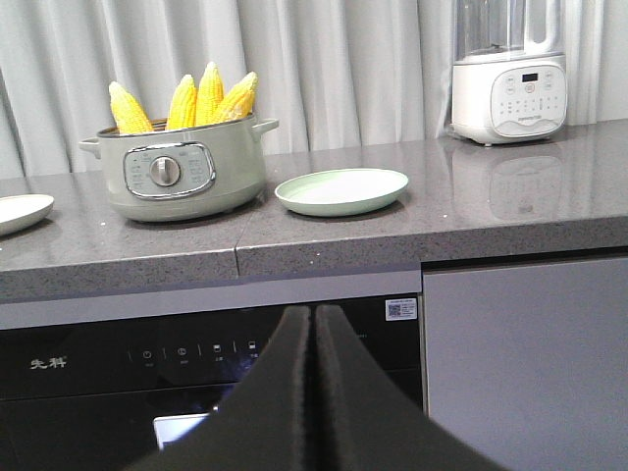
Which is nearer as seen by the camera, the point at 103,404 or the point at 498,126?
the point at 103,404

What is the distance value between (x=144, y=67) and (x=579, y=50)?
0.998 m

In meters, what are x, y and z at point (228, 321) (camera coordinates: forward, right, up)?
(0.641, -0.112, -0.132)

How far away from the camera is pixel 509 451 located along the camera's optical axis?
0.696 meters

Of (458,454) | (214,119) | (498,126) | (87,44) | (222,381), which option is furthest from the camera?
(87,44)

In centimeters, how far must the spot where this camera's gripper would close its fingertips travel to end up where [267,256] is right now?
47.8

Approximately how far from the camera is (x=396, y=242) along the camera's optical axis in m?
0.587

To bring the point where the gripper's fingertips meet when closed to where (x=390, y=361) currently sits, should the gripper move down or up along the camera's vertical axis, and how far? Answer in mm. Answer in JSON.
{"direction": "down", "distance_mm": 159}

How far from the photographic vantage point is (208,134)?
0.670 meters

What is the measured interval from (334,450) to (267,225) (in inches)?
23.74

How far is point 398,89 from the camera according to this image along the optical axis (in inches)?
45.43

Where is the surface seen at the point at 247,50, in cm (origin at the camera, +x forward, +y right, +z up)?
(114.0, -15.3, 39.9)

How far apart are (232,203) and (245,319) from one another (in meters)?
0.175

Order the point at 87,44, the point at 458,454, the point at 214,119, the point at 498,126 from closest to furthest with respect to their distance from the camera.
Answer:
the point at 458,454, the point at 214,119, the point at 498,126, the point at 87,44

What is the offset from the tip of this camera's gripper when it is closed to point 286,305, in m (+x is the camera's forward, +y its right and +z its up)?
(0.511, -0.036, -0.080)

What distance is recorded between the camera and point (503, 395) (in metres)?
0.666

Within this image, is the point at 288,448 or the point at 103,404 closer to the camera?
the point at 288,448

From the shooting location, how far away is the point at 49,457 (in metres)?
0.716

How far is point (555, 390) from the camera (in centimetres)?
66.1

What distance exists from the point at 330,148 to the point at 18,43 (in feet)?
2.529

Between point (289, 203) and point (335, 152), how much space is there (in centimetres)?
49.5

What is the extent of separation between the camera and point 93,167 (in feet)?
4.056

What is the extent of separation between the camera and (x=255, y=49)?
1143mm

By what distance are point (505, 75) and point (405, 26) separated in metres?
0.283

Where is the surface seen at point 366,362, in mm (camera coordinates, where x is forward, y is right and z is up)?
(90, 10, -26)

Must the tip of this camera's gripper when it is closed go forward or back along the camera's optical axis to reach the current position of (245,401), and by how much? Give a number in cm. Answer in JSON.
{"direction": "back", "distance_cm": 4.5}

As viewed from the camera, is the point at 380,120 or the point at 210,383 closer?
the point at 210,383
